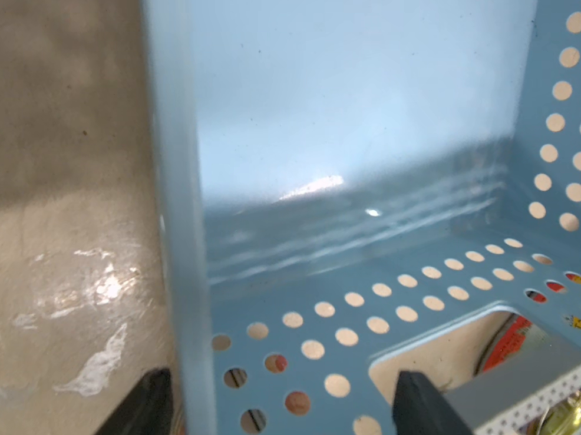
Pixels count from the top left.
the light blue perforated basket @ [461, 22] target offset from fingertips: 3.0 inches right, 2.5 inches up and 5.0 inches forward
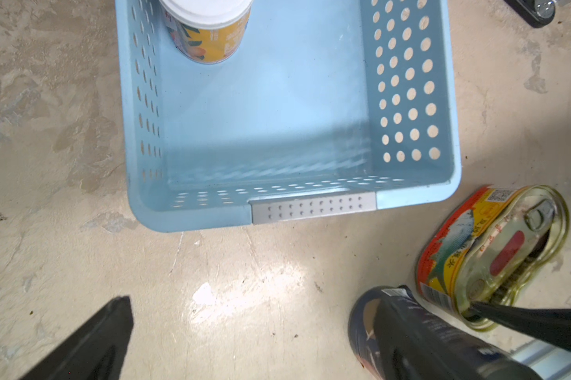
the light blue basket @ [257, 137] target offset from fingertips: 0.1 inches left, 0.1 inches up and 6.2 inches forward
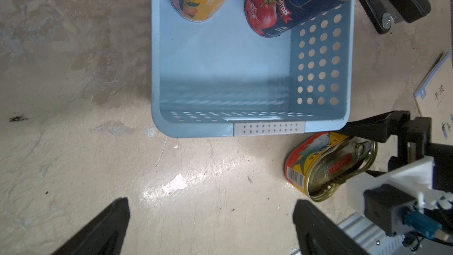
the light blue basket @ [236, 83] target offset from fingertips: 1.1 inches right, 0.4 inches up and 6.4 inches forward
